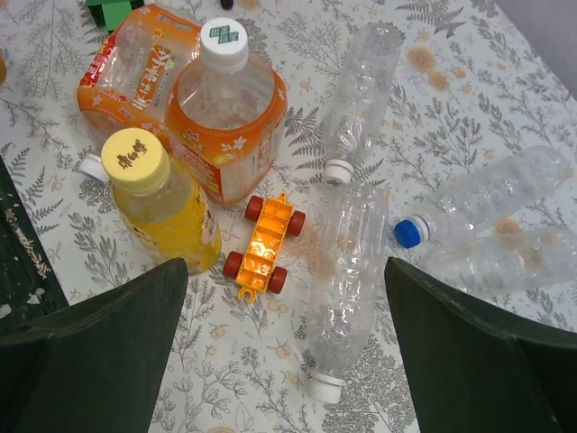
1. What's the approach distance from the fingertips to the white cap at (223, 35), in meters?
0.145
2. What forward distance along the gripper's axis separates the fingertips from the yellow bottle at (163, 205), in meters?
0.051
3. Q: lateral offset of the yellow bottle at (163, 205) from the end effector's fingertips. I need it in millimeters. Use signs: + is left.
+68
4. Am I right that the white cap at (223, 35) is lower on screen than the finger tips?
no
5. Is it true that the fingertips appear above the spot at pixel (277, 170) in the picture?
no
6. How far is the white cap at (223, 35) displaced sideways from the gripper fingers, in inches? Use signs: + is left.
+1.6
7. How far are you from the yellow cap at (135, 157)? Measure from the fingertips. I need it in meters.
0.090
